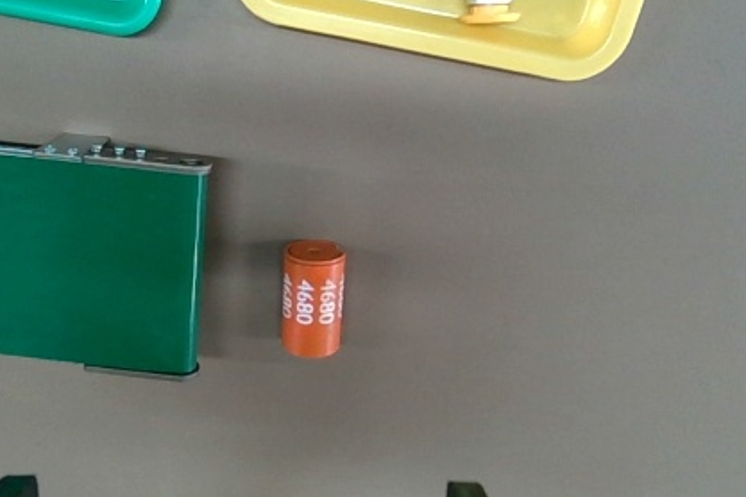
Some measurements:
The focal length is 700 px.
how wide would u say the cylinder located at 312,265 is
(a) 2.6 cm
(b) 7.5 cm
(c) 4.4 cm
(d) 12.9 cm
c

